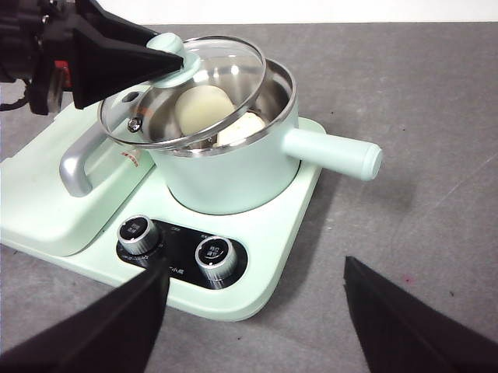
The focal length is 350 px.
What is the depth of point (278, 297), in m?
0.335
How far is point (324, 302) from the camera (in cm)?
32.4
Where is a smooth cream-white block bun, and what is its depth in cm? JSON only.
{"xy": [203, 105], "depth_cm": 36.2}
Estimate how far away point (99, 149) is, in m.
0.368
